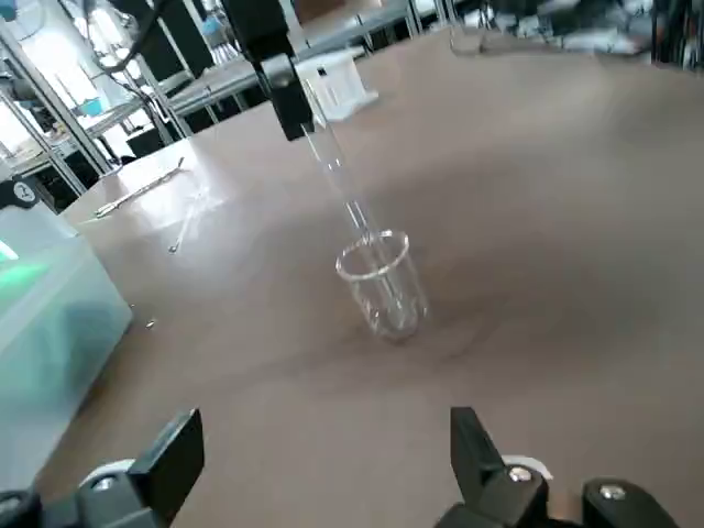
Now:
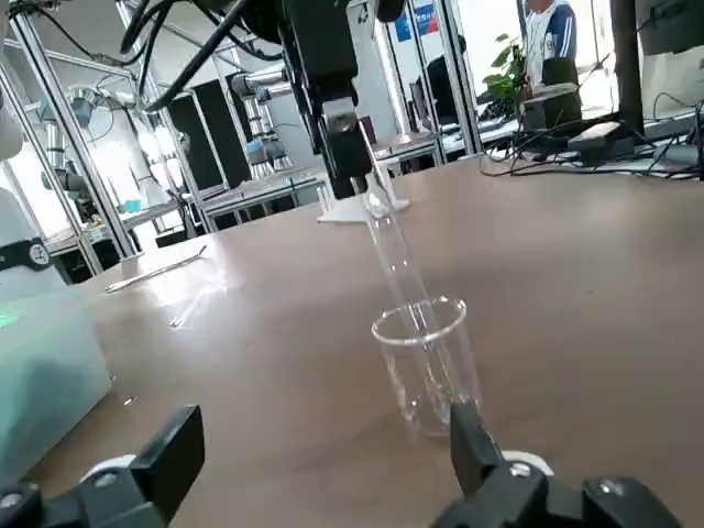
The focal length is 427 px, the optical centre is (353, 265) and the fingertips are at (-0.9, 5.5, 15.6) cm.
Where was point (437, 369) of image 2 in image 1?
[392, 289]
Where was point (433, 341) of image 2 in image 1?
[386, 273]
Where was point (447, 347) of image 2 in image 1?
[398, 273]
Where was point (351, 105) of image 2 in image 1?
[286, 59]
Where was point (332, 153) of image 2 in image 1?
[276, 103]
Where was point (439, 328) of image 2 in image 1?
[390, 261]
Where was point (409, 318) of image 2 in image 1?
[366, 251]
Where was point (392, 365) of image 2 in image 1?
[356, 292]
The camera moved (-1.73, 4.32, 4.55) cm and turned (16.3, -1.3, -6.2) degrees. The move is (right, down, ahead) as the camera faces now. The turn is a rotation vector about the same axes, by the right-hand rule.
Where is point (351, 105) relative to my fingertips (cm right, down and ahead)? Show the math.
In image 1: (286, 59)
Lens distortion: small
With the camera's turn undone = (286, 59) rotated by (-16.3, 1.3, 6.2) degrees = (316, 189)
Parallax in y = 189 - 105 = 84 px
Pixels from centre = 189 - 265 = -76 px
Depth = (focal length * move down - pixels from centre * move ahead) / parallax = (427 * 4.32 - (-76) * 4.55) / 84 = (1844.64 - (-345.8)) / 84 = 2190.44 / 84 = 26.1 cm
Right of the camera = (x - centre x) * depth / focal length = (351 - 353) * 26.1 / 427 = -0.1 cm
Down from the camera = (y - centre y) * depth / focal length = (105 - 265) * 26.1 / 427 = -9.8 cm
Offset = (right, down, depth) - fingertips = (-0.1, -9.8, 26.1) - (-0.9, 5.5, 15.6) = (0.8, -15.3, 10.5) cm
Between the fingers? no
